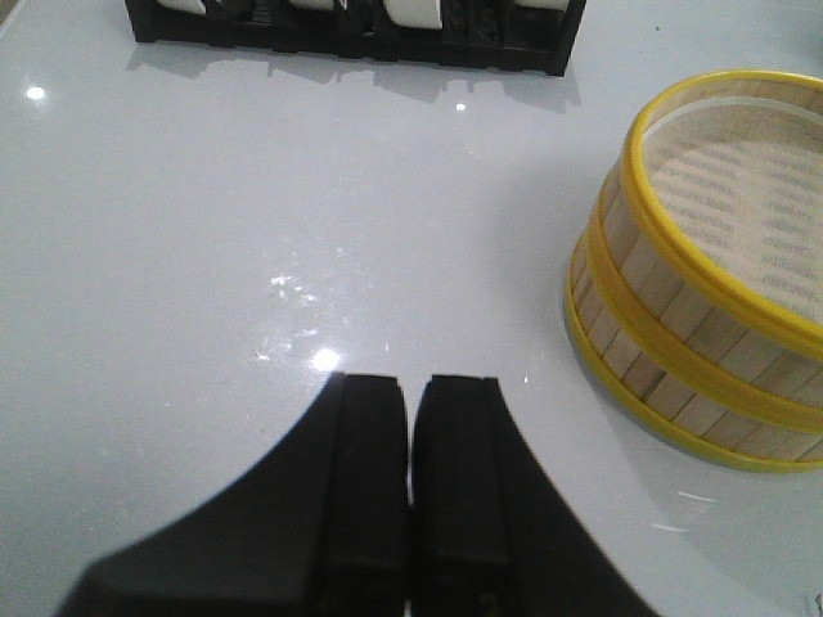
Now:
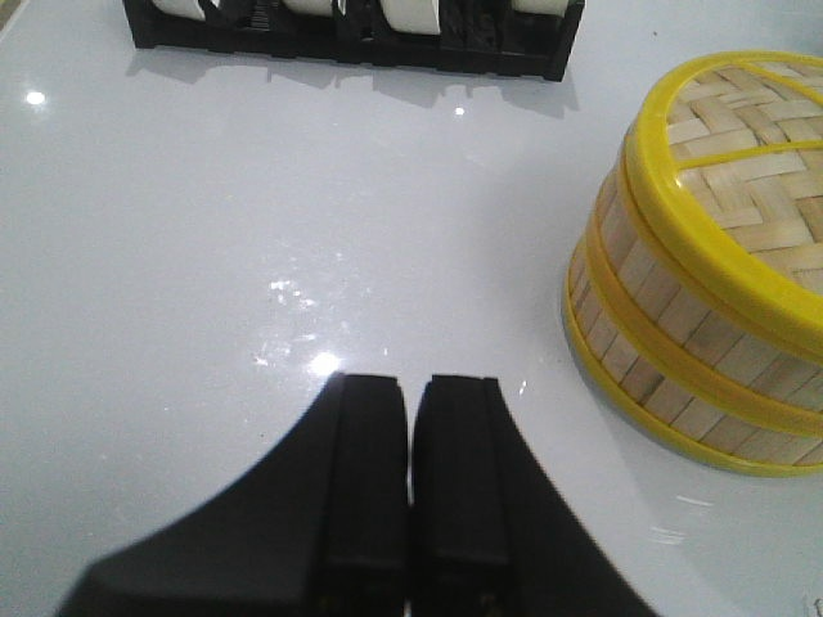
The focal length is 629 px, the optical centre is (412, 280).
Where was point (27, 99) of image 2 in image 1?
[27, 94]
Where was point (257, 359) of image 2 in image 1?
[259, 354]
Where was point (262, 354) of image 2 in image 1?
[264, 349]
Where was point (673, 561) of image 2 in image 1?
[674, 557]
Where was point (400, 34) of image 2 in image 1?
[401, 28]
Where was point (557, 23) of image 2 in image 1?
[559, 19]
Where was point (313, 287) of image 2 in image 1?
[314, 282]
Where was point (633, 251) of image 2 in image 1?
[636, 247]
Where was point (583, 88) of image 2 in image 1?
[584, 83]
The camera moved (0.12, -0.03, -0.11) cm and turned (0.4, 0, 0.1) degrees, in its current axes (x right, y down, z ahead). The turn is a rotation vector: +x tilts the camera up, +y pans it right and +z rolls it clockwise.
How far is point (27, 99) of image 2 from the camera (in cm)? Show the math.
Same point in image 1: (27, 94)
Lens distortion: small
Without the rotation = (27, 94) rotated by (-0.4, 0, -0.1) degrees = (27, 99)
Disparity in x = 27 - 27 = 0 px, too small to triangulate
Depth by eye ≈ 53.2 cm
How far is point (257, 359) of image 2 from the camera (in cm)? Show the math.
Same point in image 1: (259, 354)
Lens distortion: small
Without the rotation = (259, 354) rotated by (-0.4, 0, -0.1) degrees = (259, 359)
Disparity in x = 259 - 257 = 2 px, too small to triangulate
Depth by eye ≈ 39.6 cm
